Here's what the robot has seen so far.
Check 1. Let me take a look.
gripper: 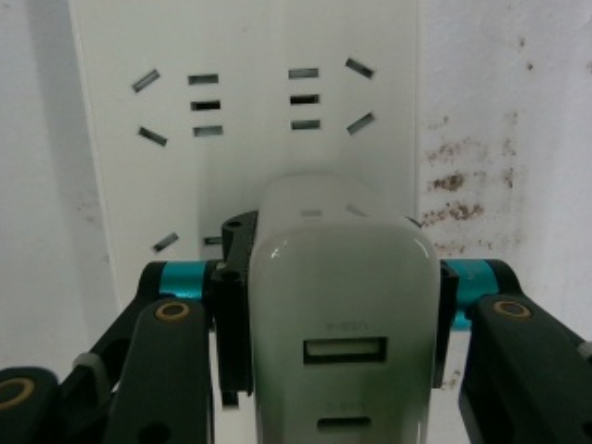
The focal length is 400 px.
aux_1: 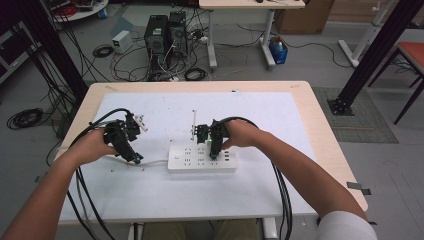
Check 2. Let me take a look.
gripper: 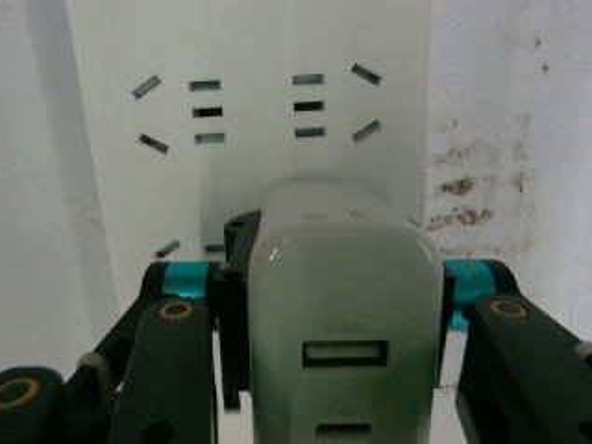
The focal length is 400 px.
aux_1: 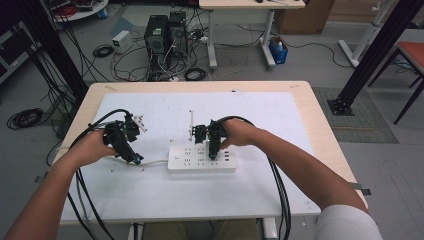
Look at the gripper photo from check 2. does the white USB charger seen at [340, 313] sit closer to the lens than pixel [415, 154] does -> Yes.
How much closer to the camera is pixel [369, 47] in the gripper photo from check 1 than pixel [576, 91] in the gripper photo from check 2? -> 1.2 in.
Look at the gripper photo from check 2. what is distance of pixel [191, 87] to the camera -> 3.8 in.
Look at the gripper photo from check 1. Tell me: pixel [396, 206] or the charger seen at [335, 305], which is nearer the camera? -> The charger seen at [335, 305].
